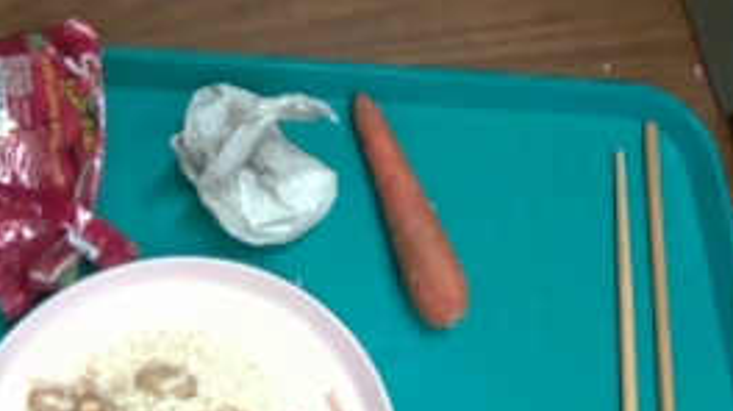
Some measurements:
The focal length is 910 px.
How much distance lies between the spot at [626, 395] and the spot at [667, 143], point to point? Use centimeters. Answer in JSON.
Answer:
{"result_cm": 15.8}
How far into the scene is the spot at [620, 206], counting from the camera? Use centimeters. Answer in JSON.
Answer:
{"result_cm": 50.6}
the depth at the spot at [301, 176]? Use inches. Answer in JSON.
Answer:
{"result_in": 16.9}
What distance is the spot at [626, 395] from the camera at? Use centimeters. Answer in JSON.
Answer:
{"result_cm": 46.4}
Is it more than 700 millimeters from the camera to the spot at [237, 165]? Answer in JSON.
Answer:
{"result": false}
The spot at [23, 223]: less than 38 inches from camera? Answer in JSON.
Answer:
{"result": true}
